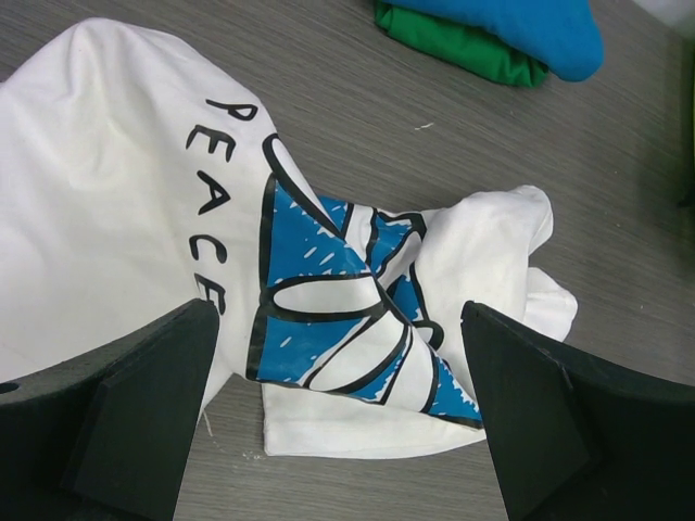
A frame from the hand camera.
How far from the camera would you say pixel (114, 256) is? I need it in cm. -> 25.0 centimetres
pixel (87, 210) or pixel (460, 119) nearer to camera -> pixel (87, 210)
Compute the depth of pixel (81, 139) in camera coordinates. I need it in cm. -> 24.8 centimetres
